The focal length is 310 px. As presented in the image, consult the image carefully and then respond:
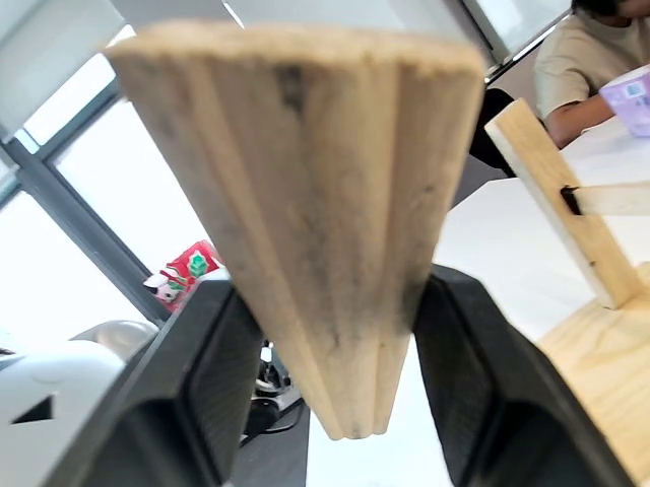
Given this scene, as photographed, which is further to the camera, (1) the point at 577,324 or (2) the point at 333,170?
(1) the point at 577,324

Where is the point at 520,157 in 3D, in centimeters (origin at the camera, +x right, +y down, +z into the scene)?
(16.8, -8.8, 27.1)

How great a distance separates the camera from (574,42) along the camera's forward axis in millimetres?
842

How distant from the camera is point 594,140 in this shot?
720 mm

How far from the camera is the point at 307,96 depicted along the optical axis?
0.04m

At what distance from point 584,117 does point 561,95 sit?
0.310 ft

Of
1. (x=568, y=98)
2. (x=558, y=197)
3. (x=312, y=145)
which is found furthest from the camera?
(x=568, y=98)

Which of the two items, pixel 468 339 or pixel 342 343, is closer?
pixel 468 339

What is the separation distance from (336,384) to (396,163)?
72 millimetres

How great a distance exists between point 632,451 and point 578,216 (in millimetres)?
186

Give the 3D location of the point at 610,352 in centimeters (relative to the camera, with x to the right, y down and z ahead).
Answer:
(23.5, 7.9, 25.5)

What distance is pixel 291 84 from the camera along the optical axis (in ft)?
0.14

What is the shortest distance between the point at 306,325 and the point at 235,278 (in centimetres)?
2.1

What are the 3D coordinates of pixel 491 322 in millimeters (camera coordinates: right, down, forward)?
(32, 13, 61)

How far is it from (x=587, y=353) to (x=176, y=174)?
1.130 ft

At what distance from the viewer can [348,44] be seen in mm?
43

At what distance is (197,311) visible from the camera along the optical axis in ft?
0.21

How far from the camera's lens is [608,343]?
0.26m

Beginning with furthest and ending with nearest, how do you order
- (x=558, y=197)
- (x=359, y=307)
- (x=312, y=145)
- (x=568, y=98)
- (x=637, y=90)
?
(x=568, y=98), (x=637, y=90), (x=558, y=197), (x=359, y=307), (x=312, y=145)

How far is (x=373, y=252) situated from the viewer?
6.1 centimetres

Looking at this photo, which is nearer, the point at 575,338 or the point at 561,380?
the point at 561,380

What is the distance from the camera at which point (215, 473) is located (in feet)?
0.21
